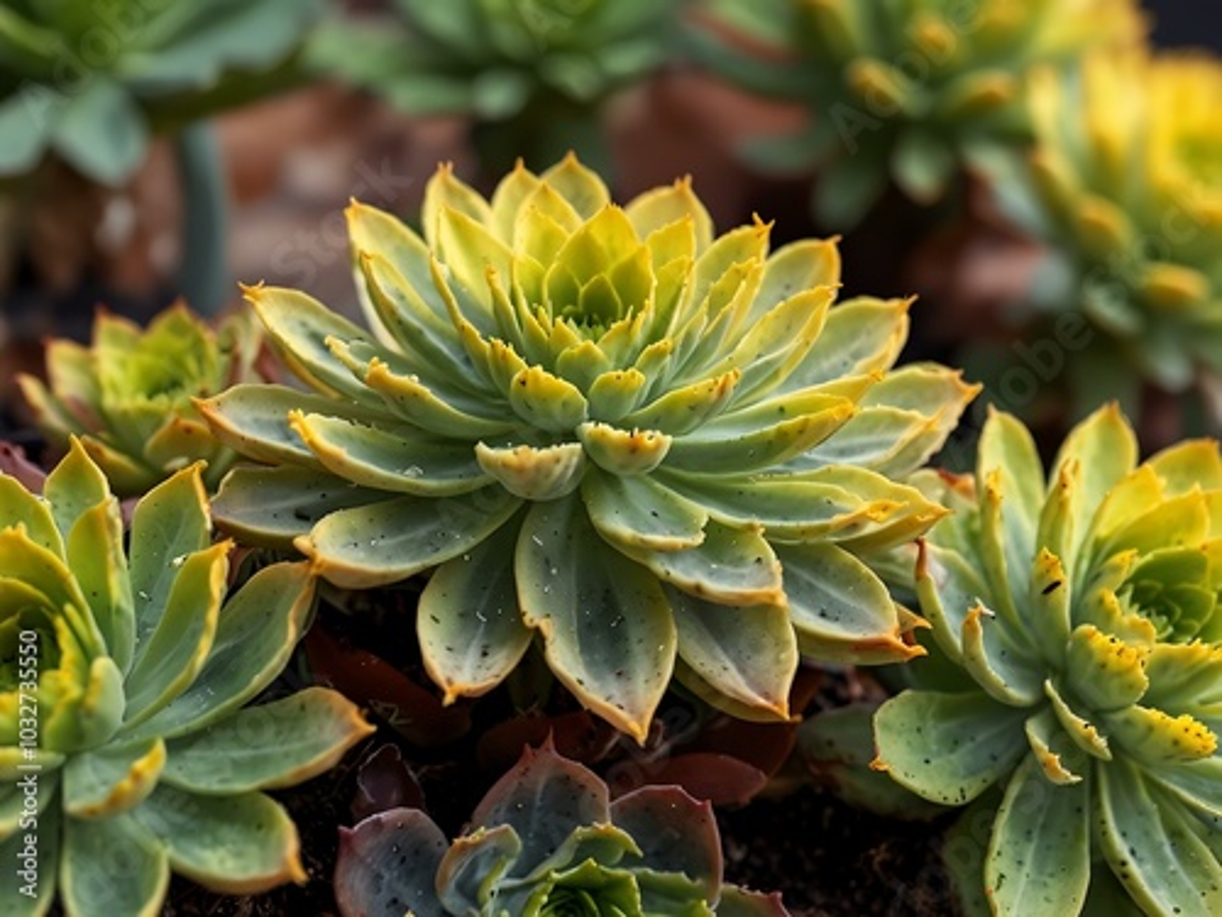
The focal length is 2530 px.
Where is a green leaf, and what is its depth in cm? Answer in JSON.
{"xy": [595, 615], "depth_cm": 38.9}
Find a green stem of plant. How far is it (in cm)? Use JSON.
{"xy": [204, 218], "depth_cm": 65.6}
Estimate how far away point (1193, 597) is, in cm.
40.7
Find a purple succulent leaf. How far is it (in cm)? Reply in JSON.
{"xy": [543, 805], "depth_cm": 38.8}
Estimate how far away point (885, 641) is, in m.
0.38
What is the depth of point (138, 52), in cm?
61.1
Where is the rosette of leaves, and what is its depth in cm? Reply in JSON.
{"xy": [597, 446], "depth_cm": 38.3}
